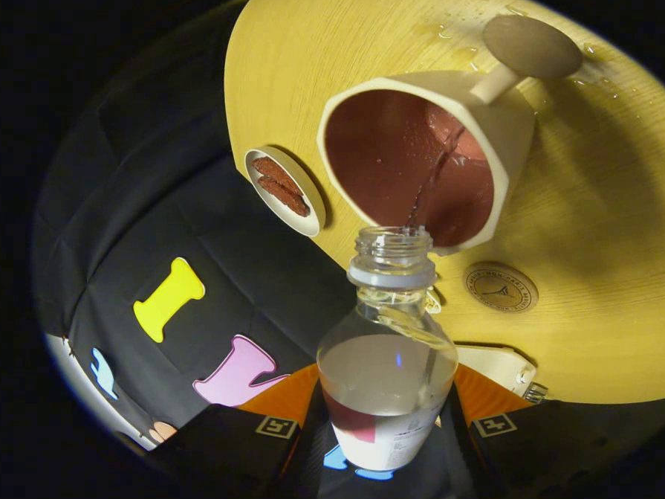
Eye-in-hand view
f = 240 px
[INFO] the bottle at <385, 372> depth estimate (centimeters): 8
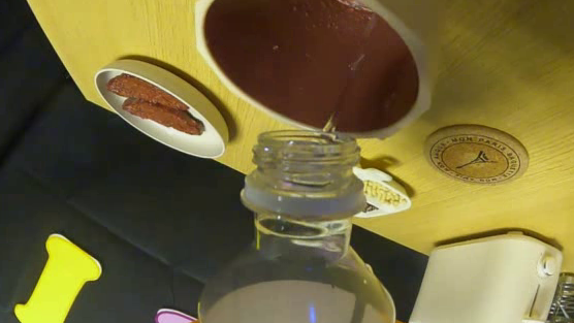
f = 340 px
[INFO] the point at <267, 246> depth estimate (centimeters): 9
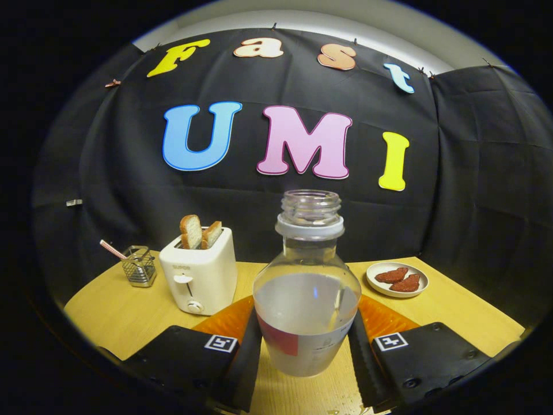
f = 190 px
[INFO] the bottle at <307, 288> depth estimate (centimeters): 8
